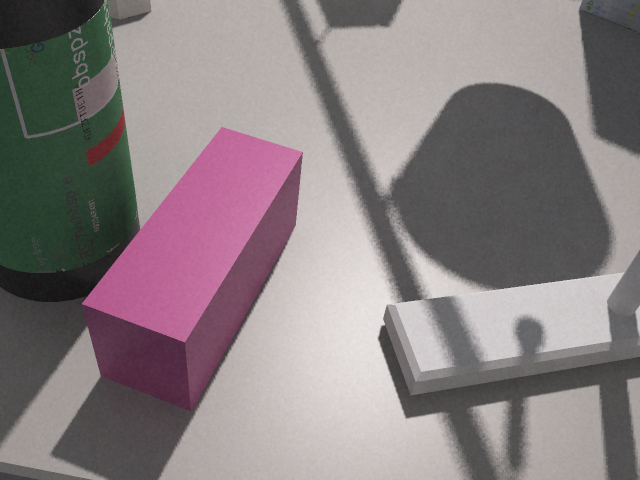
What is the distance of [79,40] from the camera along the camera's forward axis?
0.559 feet

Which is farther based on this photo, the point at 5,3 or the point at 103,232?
the point at 103,232

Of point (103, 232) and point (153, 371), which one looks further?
point (103, 232)

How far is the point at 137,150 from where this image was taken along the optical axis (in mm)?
283

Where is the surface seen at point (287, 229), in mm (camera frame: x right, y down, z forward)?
(-12, -4, 251)

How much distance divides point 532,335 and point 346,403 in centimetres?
6.5

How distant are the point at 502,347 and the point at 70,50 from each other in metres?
0.153

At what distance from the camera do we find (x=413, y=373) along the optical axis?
0.209 meters

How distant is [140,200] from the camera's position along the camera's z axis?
26.3 cm

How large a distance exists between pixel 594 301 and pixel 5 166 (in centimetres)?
19.1

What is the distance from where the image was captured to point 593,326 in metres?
0.226

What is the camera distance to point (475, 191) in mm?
285

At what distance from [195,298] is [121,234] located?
52 mm

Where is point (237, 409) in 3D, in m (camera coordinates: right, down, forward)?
(-0.025, 0.051, 0.206)

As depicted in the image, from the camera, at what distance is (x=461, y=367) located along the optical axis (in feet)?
0.691

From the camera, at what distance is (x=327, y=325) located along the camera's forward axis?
23.1cm
